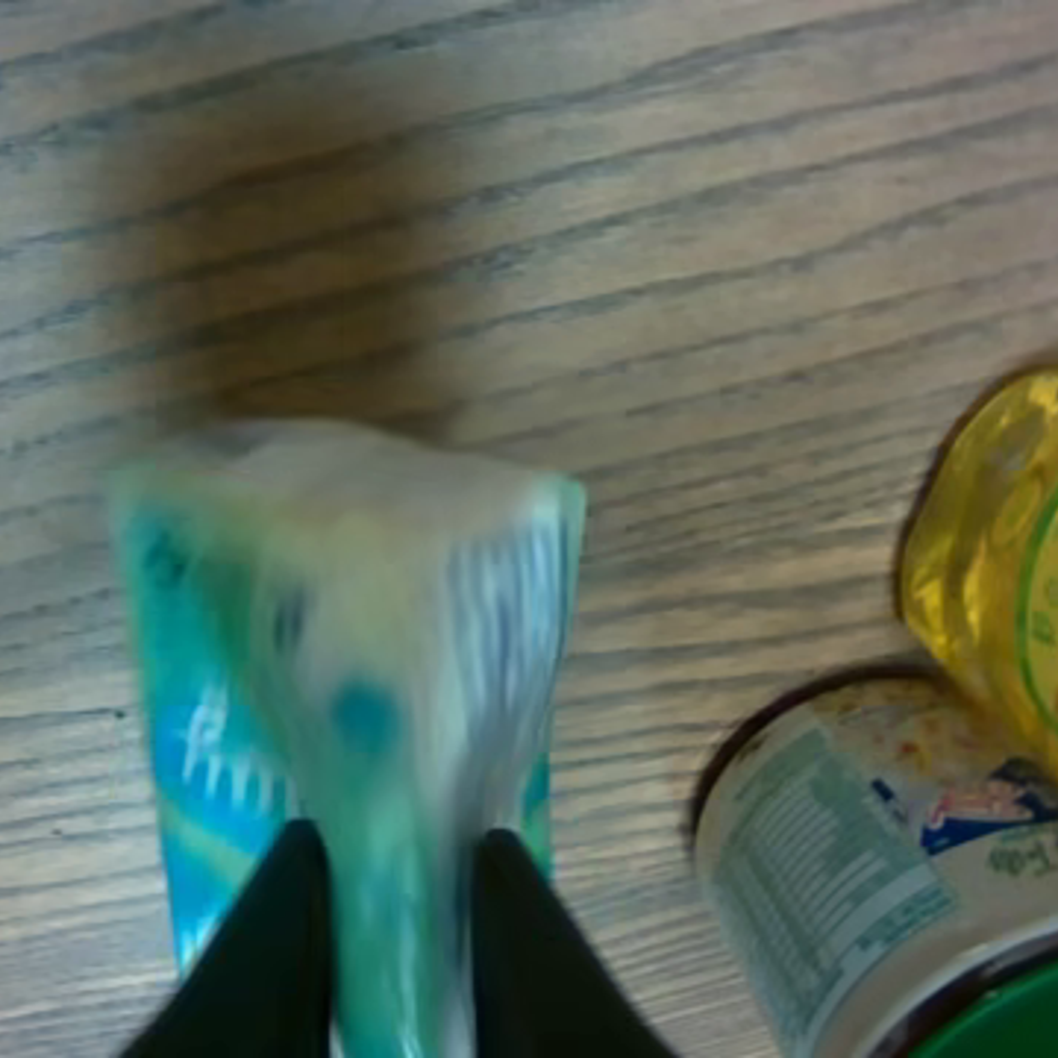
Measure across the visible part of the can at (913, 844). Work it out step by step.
True size ~ 5.8 cm
Edges: (724, 925), (1054, 785)
Size in the image = sqrt((1054 - 724)**2 + (925 - 785)**2) = 358 px
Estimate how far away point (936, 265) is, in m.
0.146
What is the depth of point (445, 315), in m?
0.138
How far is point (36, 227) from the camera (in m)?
0.125
